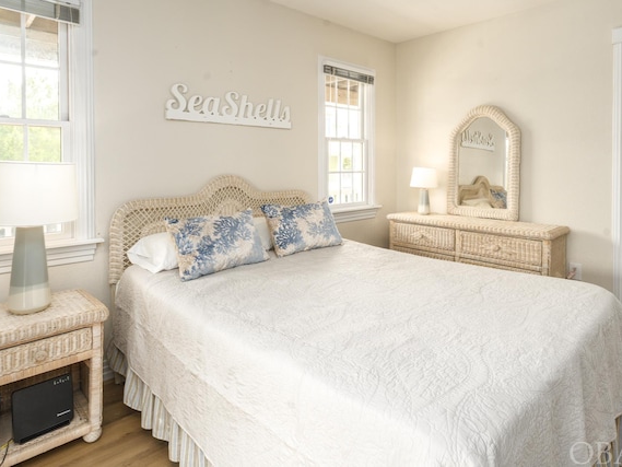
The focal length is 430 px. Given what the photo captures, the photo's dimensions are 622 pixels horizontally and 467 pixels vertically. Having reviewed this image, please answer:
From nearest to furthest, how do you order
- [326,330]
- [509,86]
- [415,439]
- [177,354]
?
[415,439] < [326,330] < [177,354] < [509,86]

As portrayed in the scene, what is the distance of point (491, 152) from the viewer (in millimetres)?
3785

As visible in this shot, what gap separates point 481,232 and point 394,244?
864mm

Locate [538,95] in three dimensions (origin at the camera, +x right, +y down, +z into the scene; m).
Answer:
(1.86, -1.13, 3.49)

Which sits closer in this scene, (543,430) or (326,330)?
(543,430)

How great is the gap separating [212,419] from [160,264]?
1.02 m

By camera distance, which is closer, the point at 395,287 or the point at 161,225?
the point at 395,287

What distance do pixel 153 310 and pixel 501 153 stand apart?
310 cm

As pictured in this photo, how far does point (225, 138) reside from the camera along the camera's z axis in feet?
10.1

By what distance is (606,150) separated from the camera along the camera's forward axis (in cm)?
319

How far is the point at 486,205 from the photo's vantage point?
12.6 ft

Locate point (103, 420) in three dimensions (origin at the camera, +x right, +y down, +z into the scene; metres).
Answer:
(-1.10, 0.99, 2.27)

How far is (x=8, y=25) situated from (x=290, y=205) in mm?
2066

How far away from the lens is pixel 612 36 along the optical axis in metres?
3.08

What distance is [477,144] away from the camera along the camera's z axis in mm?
3893

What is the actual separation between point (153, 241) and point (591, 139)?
3.23 meters

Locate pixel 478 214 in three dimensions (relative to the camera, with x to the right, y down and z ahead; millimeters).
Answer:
(1523, -169, 3893)

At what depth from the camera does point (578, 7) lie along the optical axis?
323cm

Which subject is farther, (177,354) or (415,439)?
(177,354)

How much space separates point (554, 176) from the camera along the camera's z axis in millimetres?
3464

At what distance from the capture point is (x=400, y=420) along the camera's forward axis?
1.04 m

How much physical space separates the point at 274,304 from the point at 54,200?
42.6 inches

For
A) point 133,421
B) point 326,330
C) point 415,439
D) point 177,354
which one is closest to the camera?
point 415,439
